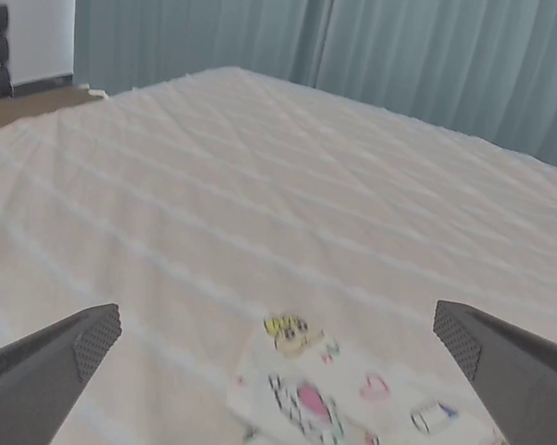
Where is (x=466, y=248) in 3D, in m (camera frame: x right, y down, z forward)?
(0.272, 0.047, 0.453)

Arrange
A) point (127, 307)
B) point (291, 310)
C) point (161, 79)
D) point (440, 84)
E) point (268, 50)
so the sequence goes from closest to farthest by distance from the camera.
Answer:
point (127, 307)
point (291, 310)
point (440, 84)
point (268, 50)
point (161, 79)

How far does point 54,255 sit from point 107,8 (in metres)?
1.848

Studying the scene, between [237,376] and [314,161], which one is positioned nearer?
[237,376]

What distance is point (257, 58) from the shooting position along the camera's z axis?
134.4cm

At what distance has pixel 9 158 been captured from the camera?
1.338ft

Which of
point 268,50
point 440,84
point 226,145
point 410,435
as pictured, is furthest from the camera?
point 268,50

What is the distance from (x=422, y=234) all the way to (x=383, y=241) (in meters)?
0.074

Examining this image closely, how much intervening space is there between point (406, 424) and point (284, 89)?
95.5 centimetres

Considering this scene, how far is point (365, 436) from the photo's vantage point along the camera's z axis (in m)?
0.229

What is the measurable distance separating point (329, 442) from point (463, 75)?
1334mm

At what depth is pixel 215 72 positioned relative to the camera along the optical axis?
1036mm

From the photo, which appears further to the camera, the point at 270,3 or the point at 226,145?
the point at 270,3

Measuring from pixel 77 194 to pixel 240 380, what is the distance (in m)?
0.302

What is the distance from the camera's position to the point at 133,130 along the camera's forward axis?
1.861 feet

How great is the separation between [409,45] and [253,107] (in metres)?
0.786

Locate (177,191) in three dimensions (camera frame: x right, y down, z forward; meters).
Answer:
(-0.136, -0.040, 0.440)

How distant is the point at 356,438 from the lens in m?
0.226

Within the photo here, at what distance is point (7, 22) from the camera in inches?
49.07

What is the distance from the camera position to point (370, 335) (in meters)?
0.310

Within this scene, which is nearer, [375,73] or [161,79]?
[375,73]

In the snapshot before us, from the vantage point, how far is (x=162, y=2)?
136.1 centimetres

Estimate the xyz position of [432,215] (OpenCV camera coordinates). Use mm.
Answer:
(247, -4, 512)
